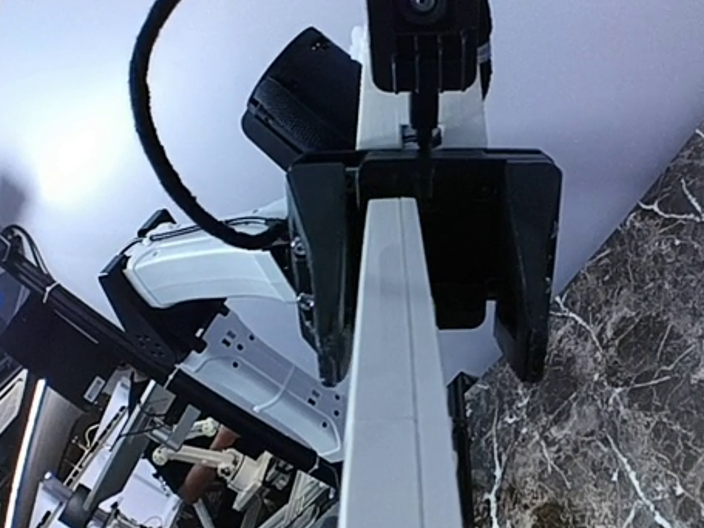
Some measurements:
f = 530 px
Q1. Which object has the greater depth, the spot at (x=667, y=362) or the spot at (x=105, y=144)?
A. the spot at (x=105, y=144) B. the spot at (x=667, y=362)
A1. A.

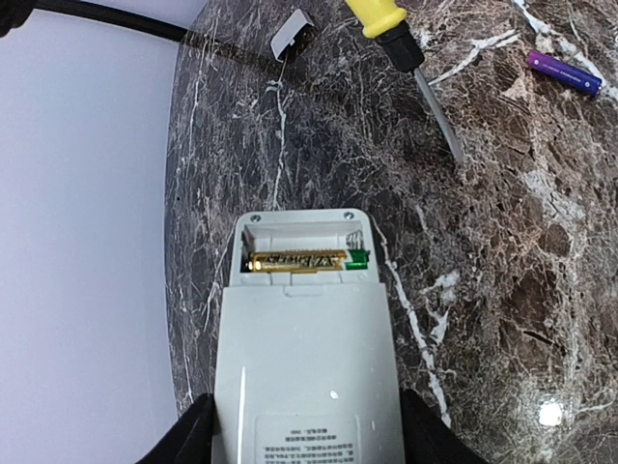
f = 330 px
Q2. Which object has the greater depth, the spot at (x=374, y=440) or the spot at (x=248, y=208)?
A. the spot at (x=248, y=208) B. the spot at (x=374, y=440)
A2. A.

